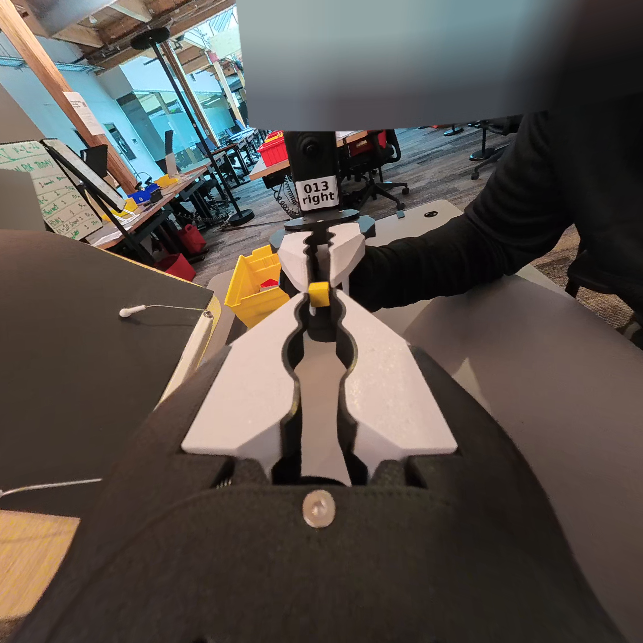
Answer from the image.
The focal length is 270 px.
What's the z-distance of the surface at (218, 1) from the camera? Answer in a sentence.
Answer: As far as I can tell, the surface at (218, 1) is 4907 mm from the camera.
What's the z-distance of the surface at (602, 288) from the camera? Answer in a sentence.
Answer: As far as I can tell, the surface at (602, 288) is 346 mm from the camera.
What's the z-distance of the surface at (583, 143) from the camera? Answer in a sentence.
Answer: As far as I can tell, the surface at (583, 143) is 271 mm from the camera.
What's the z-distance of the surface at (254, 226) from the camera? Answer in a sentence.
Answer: As far as I can tell, the surface at (254, 226) is 3480 mm from the camera.
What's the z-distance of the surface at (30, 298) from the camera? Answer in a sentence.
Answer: As far as I can tell, the surface at (30, 298) is 280 mm from the camera.
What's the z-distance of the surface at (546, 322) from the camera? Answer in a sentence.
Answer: As far as I can tell, the surface at (546, 322) is 385 mm from the camera.
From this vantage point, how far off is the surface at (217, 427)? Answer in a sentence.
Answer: The estimated depth of the surface at (217, 427) from the camera is 68 mm.
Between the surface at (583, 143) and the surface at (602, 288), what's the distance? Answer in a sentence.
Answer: The straight-line distance between the surface at (583, 143) and the surface at (602, 288) is 184 mm.
